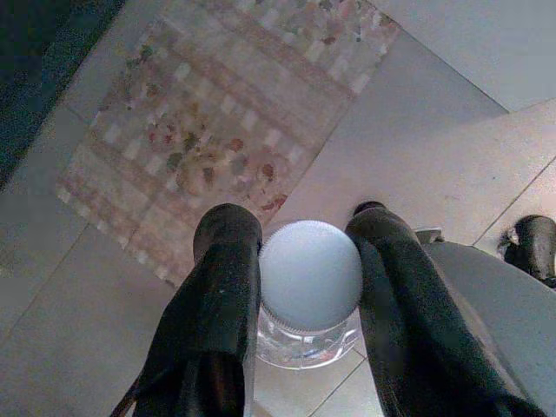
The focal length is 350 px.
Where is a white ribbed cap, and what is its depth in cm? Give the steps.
Pixel: (309, 261)
Edge pixels: (307, 221), (314, 329)
Apparent size = sqrt((314 - 307)^2 + (329 - 221)^2) = 108 px
Actual size ≈ 2.6 cm
Depth = focal length * actual size / apparent size = 350 * 2.6 / 108 = 8.4 cm
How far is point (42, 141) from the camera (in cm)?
73.3
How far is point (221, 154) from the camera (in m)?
0.678
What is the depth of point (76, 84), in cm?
70.9
